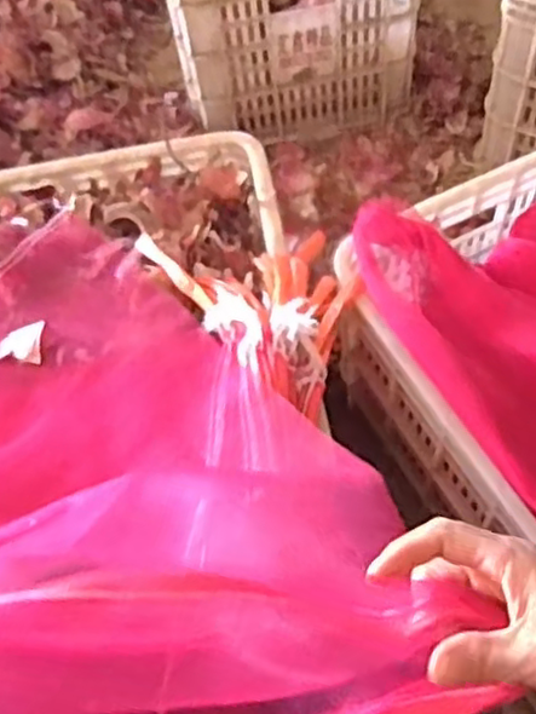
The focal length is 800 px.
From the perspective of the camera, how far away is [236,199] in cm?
91.7

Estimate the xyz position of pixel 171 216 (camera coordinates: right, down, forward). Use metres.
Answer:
(-0.103, -0.150, 0.902)

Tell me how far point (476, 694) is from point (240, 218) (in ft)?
2.138

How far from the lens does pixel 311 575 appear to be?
46.5 cm

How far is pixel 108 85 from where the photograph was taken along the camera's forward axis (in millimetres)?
1346

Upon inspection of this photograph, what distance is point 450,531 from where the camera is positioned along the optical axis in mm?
392

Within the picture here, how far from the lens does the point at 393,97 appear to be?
1.280 metres

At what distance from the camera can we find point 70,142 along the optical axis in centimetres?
124.2

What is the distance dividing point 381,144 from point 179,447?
0.752m

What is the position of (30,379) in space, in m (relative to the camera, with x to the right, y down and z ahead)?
(-0.218, 0.024, 0.756)

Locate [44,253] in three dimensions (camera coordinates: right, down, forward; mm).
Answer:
(-228, -102, 852)

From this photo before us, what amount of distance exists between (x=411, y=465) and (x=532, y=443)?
19.2 cm

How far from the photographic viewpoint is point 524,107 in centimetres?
111.1

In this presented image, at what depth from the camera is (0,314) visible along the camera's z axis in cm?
83.3

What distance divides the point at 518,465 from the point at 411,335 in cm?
15.5

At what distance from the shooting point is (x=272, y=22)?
1151 mm

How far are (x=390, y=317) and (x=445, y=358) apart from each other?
2.59 inches
